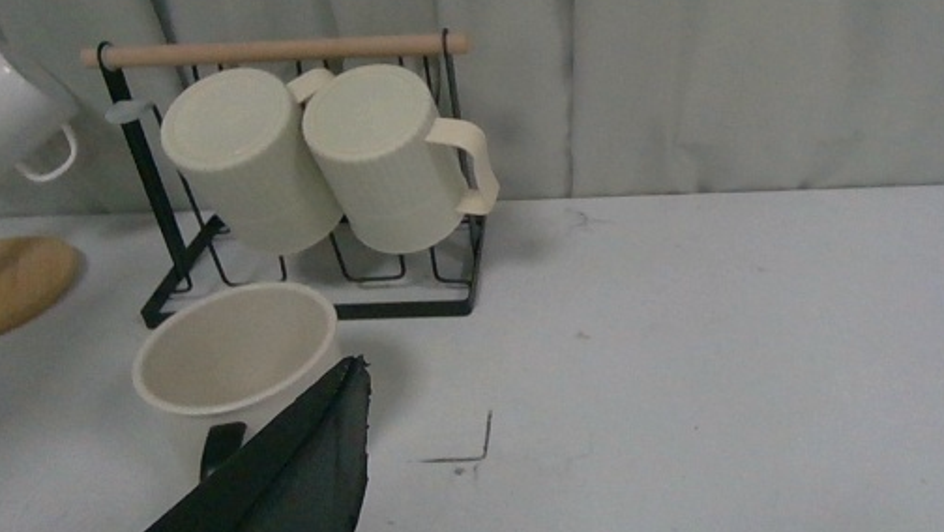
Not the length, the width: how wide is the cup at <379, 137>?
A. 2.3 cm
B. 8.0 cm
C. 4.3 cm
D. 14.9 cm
B
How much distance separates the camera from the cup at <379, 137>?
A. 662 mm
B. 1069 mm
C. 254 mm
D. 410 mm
D
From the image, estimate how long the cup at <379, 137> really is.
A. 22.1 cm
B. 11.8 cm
B
